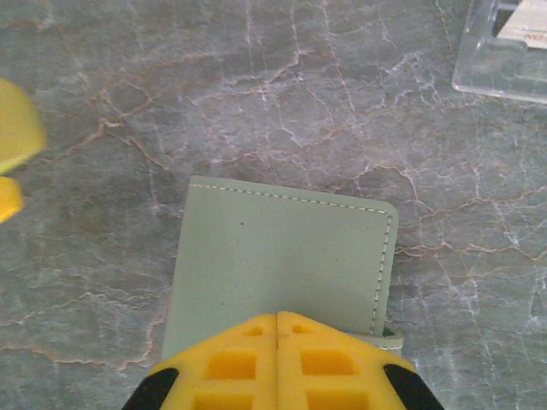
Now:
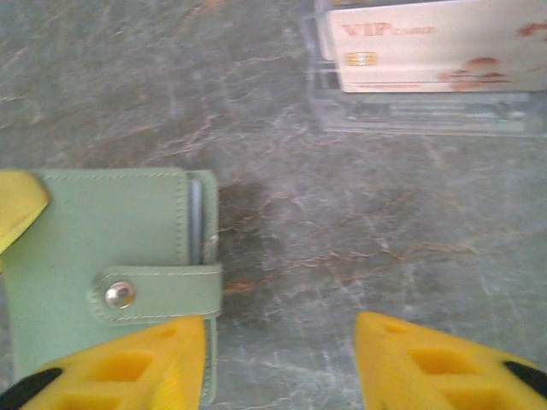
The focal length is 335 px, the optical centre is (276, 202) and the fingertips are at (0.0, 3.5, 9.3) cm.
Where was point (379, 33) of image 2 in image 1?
out of view
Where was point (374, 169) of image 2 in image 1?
[516, 146]
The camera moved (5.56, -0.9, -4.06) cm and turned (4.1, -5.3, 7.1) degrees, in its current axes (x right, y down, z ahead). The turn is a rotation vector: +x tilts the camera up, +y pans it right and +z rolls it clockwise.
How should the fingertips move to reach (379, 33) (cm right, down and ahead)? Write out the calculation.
In image 1: out of view, so can't triangulate
Depth by eye ≈ 12.2 cm
Right of the camera = (x - centre x) · depth / focal length = (379 - 276) · 12.2 / 335 = 3.8 cm
Down from the camera = (y - centre y) · depth / focal length = (33 - 202) · 12.2 / 335 = -6.2 cm
From the fingertips = (right, down, depth) - fingertips = (3.8, -6.2, 12.2) - (0.0, 3.5, 9.3) = (3.8, -9.7, 2.9) cm
Would closing now pinch that exact spot? no
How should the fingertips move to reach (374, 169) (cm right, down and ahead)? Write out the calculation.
In image 1: (516, 146)
Lens distortion: small
With the camera's turn undone = (516, 146) rotated by (-4.1, 5.3, -7.1) degrees = (555, 134)
Disparity in x = 555 - 374 = 181 px
Pixels from centre = 555 - 276 = 279 px
Depth = (focal length · move right - pixels from centre · move ahead) / disparity = (335 · 5.56 - 279 · (-4.06)) / 181 = (1862.6 - (-1132.74)) / 181 = 2995.34 / 181 = 16.5 cm
Right of the camera = (x - centre x) · depth / focal length = (374 - 276) · 16.5 / 335 = 4.8 cm
Down from the camera = (y - centre y) · depth / focal length = (169 - 202) · 16.5 / 335 = -1.6 cm
From the fingertips = (right, down, depth) - fingertips = (4.8, -1.6, 16.5) - (0.0, 3.5, 9.3) = (4.8, -5.1, 7.2) cm
Would closing now pinch that exact spot? no
